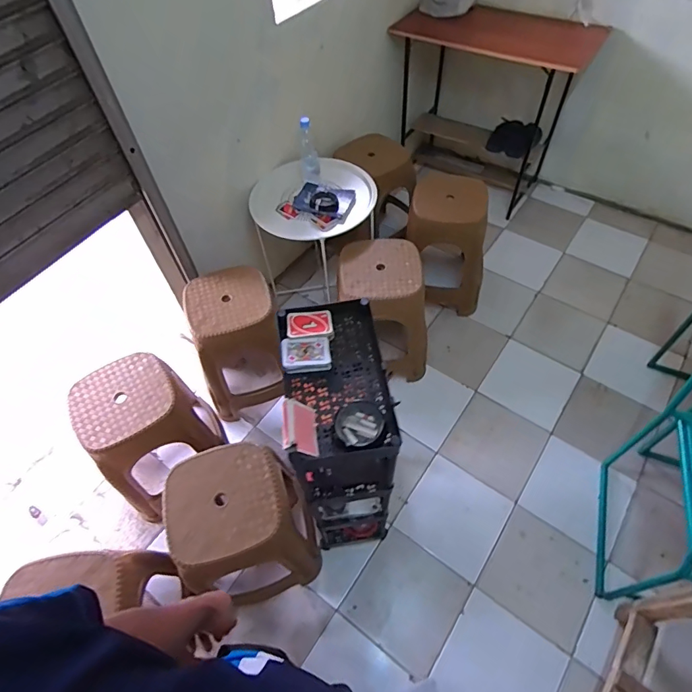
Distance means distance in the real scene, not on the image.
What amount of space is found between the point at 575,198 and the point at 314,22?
1479mm

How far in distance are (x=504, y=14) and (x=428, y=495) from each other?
1942 mm

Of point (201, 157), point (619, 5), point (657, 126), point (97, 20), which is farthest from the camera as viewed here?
point (657, 126)

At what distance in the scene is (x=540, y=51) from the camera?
73.73 inches

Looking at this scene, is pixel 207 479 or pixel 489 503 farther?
pixel 489 503

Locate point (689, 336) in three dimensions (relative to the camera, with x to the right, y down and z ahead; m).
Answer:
(1.364, -0.038, 1.771)

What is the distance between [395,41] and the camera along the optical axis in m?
1.871

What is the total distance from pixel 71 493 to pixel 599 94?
8.421 feet

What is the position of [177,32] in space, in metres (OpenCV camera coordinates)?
(-0.414, -0.771, 1.098)

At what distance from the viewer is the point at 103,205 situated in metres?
1.153

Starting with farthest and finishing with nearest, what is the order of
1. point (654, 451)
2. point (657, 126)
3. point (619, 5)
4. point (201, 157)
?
point (657, 126), point (619, 5), point (654, 451), point (201, 157)

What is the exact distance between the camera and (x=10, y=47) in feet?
2.802

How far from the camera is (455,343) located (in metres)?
1.810

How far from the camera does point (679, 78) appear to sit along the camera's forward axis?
1716mm

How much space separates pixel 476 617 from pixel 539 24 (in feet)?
7.258

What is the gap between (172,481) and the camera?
109.5 centimetres

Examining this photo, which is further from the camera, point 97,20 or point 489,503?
point 489,503

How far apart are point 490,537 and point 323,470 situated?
0.739 meters

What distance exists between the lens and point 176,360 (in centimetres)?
186.2

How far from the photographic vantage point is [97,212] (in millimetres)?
1146

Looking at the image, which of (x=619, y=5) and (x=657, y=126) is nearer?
(x=619, y=5)

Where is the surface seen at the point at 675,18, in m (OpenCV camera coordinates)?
(1.180, -1.171, 1.597)

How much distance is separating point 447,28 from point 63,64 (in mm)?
1564
